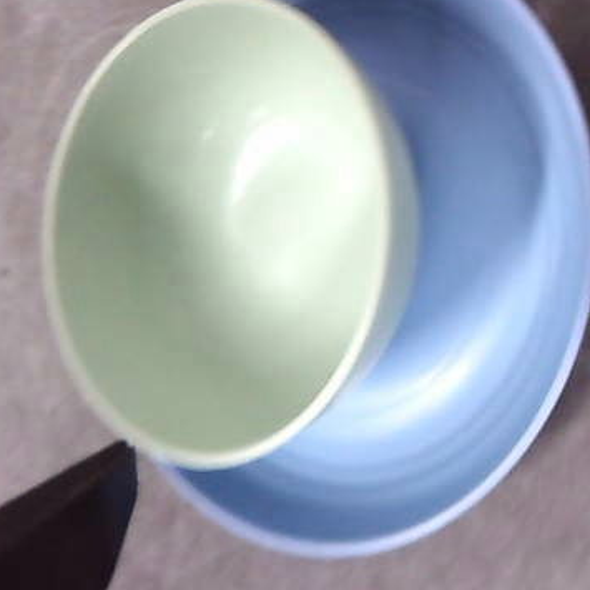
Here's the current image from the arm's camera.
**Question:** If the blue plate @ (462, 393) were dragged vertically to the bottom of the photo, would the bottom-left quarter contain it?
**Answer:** No.

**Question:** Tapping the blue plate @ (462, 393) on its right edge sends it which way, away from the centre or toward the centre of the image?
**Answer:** Toward the centre.

